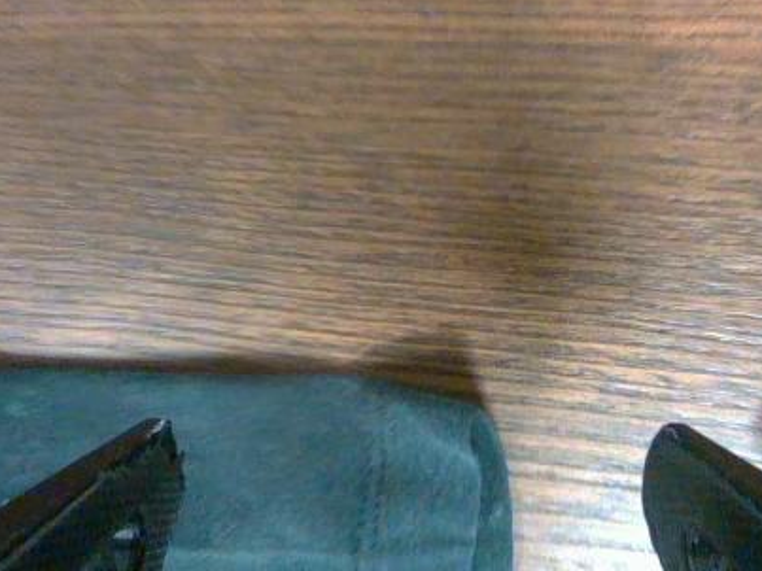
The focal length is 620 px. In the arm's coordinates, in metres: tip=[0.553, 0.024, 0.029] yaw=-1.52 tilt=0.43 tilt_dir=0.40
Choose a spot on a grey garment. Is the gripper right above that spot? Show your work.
Grey garment: at (345, 467)
Where the gripper would land: (437, 392)
Offset right in the image ~ -0.019 m
Offset up in the image ~ -0.016 m
Image right, in the arm's axes = (cos(yaw), sin(yaw)) = (cos(-1.52), sin(-1.52)) = (0.051, -0.999)
Image up, in the arm's axes = (-sin(yaw), cos(yaw)) = (0.999, 0.051)
Move = offset right * image right + offset up * image up = -0.019 * (0.051, -0.999) + (-0.016) * (0.999, 0.051) = (-0.017, 0.018) m
Goal = tip + move = (0.553, 0.024) + (-0.017, 0.018) = (0.536, 0.042) m
Length of the move = sqrt((-0.017)**2 + 0.018**2) = 0.025 m
Lined up (within 0.02 m)? 0.025 >= 0.02, so no
